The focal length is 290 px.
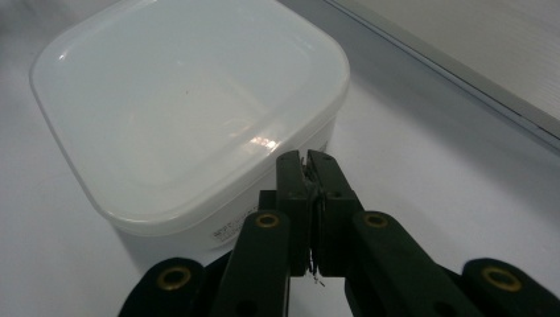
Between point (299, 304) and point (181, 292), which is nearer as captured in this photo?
point (181, 292)

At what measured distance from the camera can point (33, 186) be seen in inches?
6.97

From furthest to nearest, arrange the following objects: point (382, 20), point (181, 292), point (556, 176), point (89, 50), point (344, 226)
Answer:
point (382, 20) → point (556, 176) → point (89, 50) → point (344, 226) → point (181, 292)

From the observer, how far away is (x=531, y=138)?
164 mm

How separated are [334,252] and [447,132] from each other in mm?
134

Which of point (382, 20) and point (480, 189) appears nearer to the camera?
point (480, 189)

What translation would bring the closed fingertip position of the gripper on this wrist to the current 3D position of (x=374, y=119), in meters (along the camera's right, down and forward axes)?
(0.051, -0.031, 0.068)

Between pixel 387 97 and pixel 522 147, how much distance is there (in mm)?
80

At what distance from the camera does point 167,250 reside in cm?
15.4

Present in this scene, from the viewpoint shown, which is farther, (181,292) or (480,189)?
(480,189)

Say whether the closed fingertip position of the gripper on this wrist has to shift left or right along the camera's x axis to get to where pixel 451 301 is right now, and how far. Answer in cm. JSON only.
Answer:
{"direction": "right", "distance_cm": 1.9}

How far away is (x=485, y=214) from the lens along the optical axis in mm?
147

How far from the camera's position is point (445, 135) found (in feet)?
0.559

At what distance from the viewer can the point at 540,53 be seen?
0.174 m

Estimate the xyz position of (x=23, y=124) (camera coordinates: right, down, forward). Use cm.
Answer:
(-18.0, -2.3, 20.0)

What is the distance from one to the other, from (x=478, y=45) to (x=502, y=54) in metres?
0.014

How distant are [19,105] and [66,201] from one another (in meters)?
0.098

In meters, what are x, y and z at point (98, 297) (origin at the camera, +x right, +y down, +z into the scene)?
(-0.093, 0.071, 0.146)

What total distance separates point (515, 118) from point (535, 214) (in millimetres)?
58

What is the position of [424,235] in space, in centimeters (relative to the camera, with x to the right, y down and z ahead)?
(7.4, 3.9, 14.5)

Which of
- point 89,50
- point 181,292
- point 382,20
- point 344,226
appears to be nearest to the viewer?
point 181,292

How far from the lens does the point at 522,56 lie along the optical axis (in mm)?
175

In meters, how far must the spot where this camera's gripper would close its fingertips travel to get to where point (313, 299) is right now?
0.066

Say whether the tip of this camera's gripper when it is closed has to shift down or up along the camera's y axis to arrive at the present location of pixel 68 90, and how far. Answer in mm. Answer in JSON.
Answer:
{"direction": "up", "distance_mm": 35}

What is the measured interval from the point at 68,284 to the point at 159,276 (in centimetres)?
13.5

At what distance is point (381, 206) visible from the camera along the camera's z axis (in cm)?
15.4

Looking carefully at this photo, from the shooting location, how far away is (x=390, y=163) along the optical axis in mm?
166
